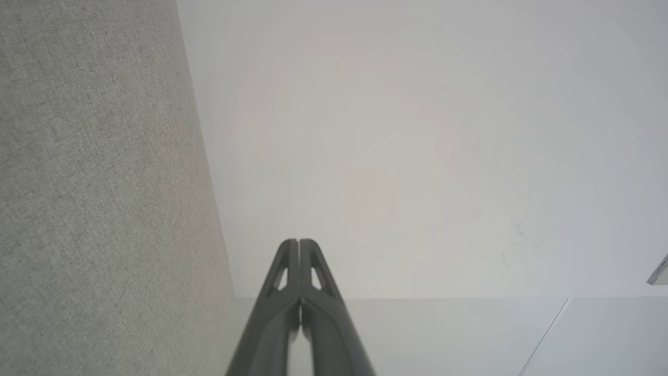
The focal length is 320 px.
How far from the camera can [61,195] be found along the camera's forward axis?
147 millimetres

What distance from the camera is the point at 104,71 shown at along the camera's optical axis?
183 millimetres

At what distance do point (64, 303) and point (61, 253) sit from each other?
0.090 ft

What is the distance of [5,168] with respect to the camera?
118 mm

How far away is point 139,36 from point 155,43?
26 millimetres

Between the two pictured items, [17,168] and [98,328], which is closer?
[17,168]

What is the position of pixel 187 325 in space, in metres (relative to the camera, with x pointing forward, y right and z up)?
(0.287, -0.143, -0.134)

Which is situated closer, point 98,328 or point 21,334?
point 21,334

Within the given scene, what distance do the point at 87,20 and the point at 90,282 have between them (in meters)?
0.16

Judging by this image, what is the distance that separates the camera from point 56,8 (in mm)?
146

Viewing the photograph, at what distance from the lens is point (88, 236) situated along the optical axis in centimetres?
16.5

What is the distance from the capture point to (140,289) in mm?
213

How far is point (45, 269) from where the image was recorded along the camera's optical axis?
13.7 centimetres

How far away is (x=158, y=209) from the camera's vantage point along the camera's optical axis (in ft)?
0.78

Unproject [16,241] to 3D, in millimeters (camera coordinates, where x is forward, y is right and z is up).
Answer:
(123, -143, -24)

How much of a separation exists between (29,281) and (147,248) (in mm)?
94

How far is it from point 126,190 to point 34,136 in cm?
7.3

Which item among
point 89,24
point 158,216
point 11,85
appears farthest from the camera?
point 158,216

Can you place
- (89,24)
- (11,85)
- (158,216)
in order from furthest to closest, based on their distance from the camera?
(158,216), (89,24), (11,85)

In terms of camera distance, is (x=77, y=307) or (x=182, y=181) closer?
(x=77, y=307)

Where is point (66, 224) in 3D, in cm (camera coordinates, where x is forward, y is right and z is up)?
(15.0, -14.2, -1.9)

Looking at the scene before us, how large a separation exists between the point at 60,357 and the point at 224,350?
30.5 centimetres

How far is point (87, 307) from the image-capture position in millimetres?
163
